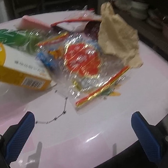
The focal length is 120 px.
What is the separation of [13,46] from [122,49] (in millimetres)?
244

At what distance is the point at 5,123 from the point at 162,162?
0.21 metres

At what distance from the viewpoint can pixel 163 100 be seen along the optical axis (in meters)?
0.20

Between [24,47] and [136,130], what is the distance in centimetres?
24.4

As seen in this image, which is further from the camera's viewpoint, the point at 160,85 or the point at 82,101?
the point at 160,85

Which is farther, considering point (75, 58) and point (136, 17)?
point (136, 17)

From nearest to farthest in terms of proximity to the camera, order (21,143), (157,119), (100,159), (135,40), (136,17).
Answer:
1. (21,143)
2. (100,159)
3. (157,119)
4. (135,40)
5. (136,17)

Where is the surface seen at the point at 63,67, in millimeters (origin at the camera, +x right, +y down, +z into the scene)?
(-37, -29, 209)

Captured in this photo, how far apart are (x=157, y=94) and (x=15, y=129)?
9.51 inches

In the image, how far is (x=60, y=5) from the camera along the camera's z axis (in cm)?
121.7

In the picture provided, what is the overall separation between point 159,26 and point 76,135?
0.90 metres

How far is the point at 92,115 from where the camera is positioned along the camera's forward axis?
0.18 m

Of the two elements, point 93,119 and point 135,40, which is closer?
point 93,119

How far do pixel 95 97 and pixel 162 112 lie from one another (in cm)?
13.3

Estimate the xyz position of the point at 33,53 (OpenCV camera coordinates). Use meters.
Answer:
(-0.106, -0.064, 0.230)

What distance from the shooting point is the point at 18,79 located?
0.16 meters

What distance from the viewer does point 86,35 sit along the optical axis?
242 mm

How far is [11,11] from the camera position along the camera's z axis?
1035 millimetres

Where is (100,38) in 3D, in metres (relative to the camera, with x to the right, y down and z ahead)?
(0.030, -0.081, 0.199)

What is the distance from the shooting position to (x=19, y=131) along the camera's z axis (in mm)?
75

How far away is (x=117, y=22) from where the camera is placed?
227 mm

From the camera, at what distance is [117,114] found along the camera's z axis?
183 millimetres

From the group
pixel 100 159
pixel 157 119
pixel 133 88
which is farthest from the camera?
pixel 133 88
